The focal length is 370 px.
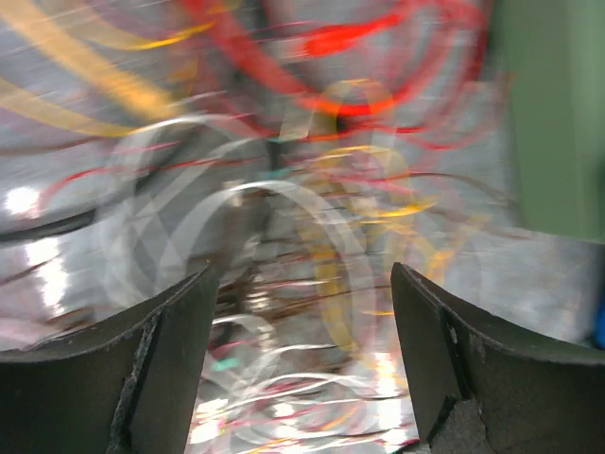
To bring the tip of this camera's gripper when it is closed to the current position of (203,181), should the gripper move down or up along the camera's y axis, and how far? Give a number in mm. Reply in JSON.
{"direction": "up", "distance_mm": 44}

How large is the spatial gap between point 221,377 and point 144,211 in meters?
0.108

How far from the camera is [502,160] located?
303 mm

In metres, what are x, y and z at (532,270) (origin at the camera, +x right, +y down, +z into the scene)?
(0.211, 0.039, 0.344)

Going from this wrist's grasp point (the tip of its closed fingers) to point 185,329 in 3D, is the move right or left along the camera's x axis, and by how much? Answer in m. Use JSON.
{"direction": "left", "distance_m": 0.035}

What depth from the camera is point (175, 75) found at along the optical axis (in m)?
0.183

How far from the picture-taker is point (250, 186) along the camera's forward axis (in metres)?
0.209

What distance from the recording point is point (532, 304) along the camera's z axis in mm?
352

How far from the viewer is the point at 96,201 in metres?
0.180

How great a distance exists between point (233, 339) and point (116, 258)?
0.262ft

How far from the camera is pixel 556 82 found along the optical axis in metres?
0.247

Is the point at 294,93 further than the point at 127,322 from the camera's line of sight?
Yes

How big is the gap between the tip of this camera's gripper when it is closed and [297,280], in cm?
8.5

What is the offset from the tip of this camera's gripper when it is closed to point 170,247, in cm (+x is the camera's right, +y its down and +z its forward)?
(-7.2, -0.8, 4.9)

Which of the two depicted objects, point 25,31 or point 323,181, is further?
point 323,181

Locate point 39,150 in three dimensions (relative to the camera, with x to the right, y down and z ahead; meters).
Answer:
(-0.123, -0.035, 0.167)

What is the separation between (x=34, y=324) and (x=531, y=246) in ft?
1.232

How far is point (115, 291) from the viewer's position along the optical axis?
188 mm

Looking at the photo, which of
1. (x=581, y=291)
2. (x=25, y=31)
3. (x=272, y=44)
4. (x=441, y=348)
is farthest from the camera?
(x=581, y=291)

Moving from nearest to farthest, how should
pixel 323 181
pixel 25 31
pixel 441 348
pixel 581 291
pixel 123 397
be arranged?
pixel 123 397
pixel 441 348
pixel 25 31
pixel 323 181
pixel 581 291

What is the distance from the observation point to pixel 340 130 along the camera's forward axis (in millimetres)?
232

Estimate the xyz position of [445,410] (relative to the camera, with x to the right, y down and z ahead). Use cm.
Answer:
(3.4, 4.6, 9.2)

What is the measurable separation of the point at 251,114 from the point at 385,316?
0.169m

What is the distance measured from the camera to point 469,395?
0.079m

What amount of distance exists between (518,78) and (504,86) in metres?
0.013

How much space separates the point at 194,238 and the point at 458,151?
203mm

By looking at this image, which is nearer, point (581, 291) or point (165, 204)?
point (165, 204)
